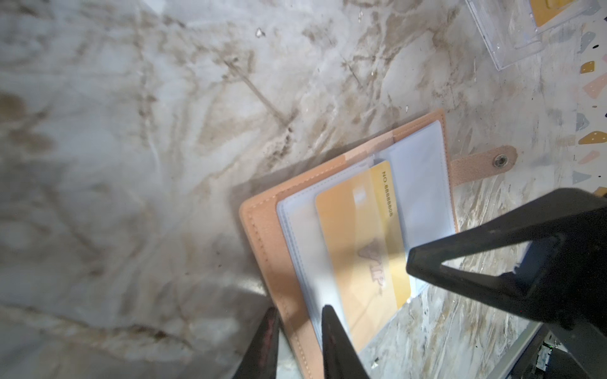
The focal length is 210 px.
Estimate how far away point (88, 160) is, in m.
0.063
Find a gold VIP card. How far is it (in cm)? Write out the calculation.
Pixel: (357, 209)
Opposite edges: (351, 178), (387, 321)
Apparent size = sqrt((387 - 351)**2 + (321 - 178)**2) = 147 px
Physical size ~ 8.6 cm
Distance from the camera = focal length * physical size / apparent size = 210 * 8.6 / 147 = 12.3 cm
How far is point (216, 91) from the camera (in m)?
0.080
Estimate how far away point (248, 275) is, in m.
0.090
